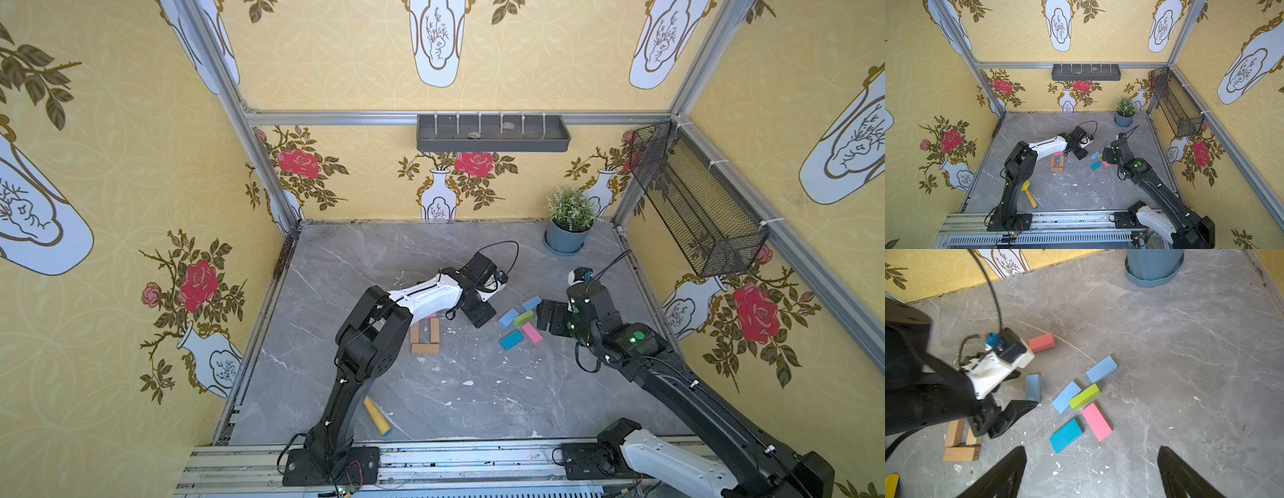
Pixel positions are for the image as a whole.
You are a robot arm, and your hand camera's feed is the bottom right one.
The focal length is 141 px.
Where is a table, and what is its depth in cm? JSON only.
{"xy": [1187, 356], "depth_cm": 28.0}
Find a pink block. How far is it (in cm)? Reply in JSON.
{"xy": [1096, 421], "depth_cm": 25.6}
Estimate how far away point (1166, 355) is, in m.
0.287
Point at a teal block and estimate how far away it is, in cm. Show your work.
Location: (1065, 435)
Endpoints: (1052, 446), (1080, 424)
Size in the image = sqrt((1080 - 1052)^2 + (446 - 424)^2) = 36 px
Real size: about 6.3 cm
Depth = focal length * real size / size in the image = 141 * 6.3 / 36 = 24.7 cm
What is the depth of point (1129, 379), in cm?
28.5
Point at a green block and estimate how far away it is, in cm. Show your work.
Location: (1084, 396)
Endpoints: (1071, 407), (1098, 388)
Size in the image = sqrt((1098 - 1071)^2 + (407 - 388)^2) = 33 px
Real size: about 6.0 cm
Depth = focal length * real size / size in the image = 141 * 6.0 / 33 = 25.6 cm
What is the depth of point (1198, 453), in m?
0.227
